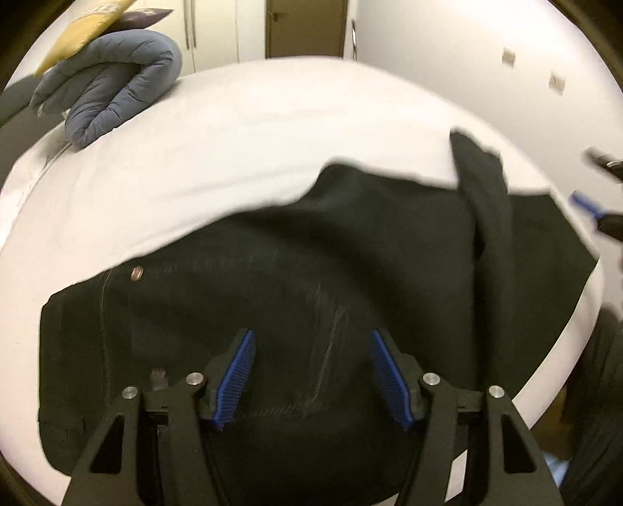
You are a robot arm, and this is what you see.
The camera sees the spot at (x=169, y=281) at a depth of 15.0 cm.
In camera coordinates, the spot at (x=481, y=357) has a depth of 12.5 cm.
The spot at (x=280, y=332) sits 13.8 cm from the camera.
The spot at (x=135, y=238) lies at roughly 18.5 cm from the camera.
Going straight from the spot at (x=232, y=371) to the spot at (x=135, y=238) covers 18.6 cm.
The camera depth at the spot at (x=232, y=371) is 8.2 cm.
The distance from the camera to the spot at (x=498, y=280) comes out to 14.4 cm.
The straight-line distance between the spot at (x=302, y=216) and the spot at (x=280, y=332) is 8.4 cm.
